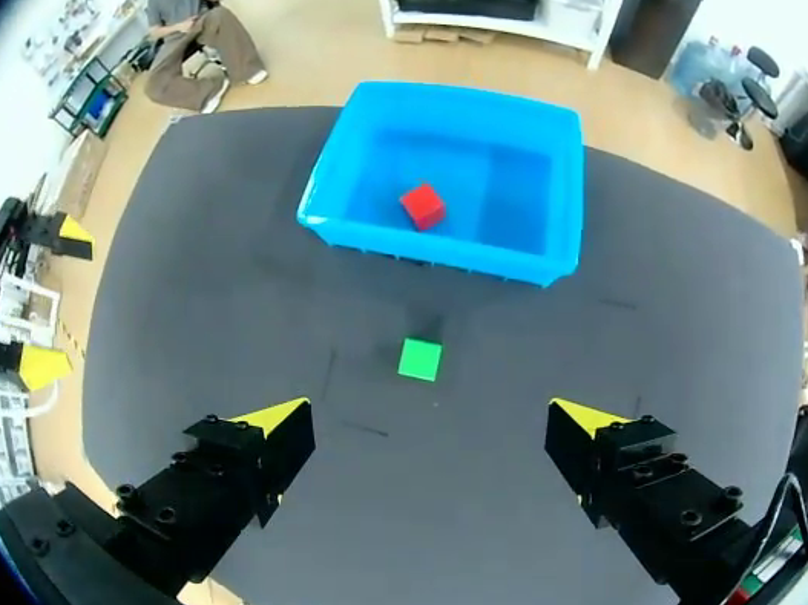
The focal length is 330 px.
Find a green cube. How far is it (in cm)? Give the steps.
Pixel: (419, 359)
Endpoints: (415, 379), (423, 339)
Apparent size = sqrt((423 - 415)^2 + (379 - 339)^2) = 41 px
Physical size: about 3.4 cm
Distance = focal length * physical size / apparent size = 330 * 3.4 / 41 = 27.4 cm
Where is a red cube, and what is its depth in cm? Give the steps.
Pixel: (422, 204)
Endpoints: (408, 216), (439, 197)
Apparent size = sqrt((439 - 408)^2 + (216 - 197)^2) = 36 px
Physical size: about 3.3 cm
Distance = focal length * physical size / apparent size = 330 * 3.3 / 36 = 30.2 cm
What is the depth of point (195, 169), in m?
0.350
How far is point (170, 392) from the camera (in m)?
0.280
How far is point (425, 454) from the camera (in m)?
0.266
